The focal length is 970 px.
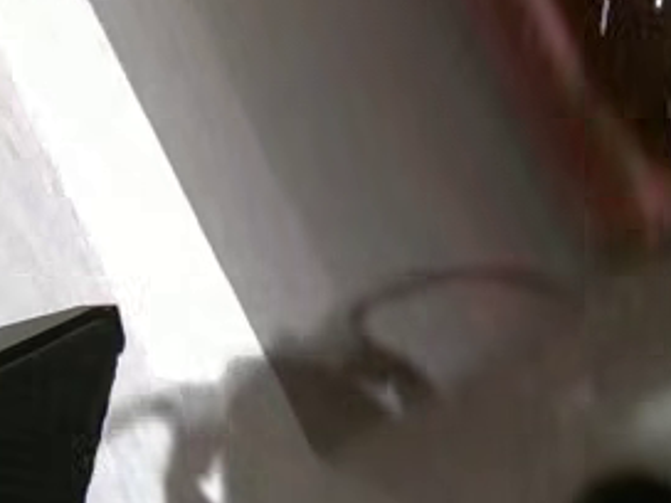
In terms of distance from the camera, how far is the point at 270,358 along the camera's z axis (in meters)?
0.49

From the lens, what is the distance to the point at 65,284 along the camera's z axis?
0.50 m

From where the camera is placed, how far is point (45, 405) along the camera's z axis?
99 mm

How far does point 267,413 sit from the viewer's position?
1.598ft

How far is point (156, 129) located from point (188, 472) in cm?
17.7

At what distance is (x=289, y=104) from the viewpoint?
0.52 meters

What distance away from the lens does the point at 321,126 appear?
0.51 metres

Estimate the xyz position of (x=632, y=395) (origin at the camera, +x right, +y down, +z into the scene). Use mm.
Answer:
(150, 73, 481)

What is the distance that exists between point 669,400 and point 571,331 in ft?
0.20

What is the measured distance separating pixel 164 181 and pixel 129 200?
20 mm

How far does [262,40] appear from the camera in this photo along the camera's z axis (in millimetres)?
528

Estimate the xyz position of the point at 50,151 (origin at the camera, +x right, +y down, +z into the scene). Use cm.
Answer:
(-14.7, -5.2, 51.9)

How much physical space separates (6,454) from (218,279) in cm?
41.0

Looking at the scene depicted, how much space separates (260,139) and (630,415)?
0.778 ft

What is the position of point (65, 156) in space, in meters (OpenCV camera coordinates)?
(-0.139, -0.049, 0.518)

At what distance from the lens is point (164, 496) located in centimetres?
47.7

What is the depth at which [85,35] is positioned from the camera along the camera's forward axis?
533 mm

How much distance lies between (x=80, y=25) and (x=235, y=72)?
0.290 ft
